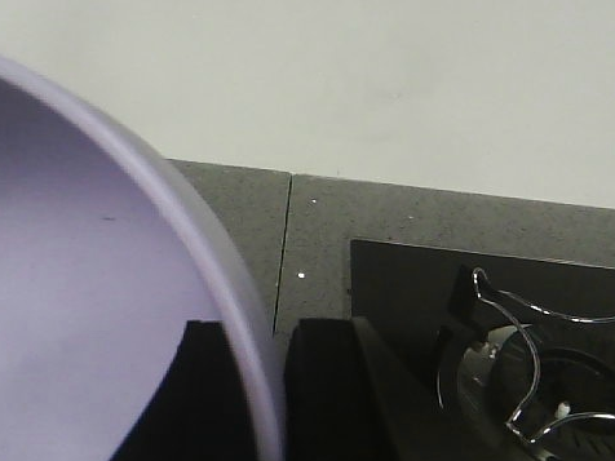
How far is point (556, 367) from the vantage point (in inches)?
18.41

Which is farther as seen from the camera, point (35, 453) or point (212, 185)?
point (212, 185)

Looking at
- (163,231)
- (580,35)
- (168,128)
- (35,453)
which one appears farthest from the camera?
(168,128)

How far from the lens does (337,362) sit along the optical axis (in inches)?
4.03

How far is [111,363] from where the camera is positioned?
0.522 feet

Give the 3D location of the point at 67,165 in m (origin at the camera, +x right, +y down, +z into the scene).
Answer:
(-0.053, -0.014, 0.138)

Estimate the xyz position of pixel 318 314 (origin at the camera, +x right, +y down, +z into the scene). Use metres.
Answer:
(0.009, 0.068, 0.525)

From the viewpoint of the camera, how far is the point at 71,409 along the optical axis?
0.537ft

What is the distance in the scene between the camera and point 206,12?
58.7cm

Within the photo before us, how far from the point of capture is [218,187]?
0.65 meters

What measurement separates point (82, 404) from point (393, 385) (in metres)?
0.10

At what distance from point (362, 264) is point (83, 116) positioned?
491mm

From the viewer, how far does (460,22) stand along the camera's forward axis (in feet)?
1.94

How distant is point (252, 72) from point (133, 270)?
50.1 centimetres

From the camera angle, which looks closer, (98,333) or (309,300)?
(98,333)

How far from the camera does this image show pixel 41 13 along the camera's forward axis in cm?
58.8

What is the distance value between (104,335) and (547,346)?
1.300 ft

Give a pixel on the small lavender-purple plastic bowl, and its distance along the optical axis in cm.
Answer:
(5, 295), 16.2 cm
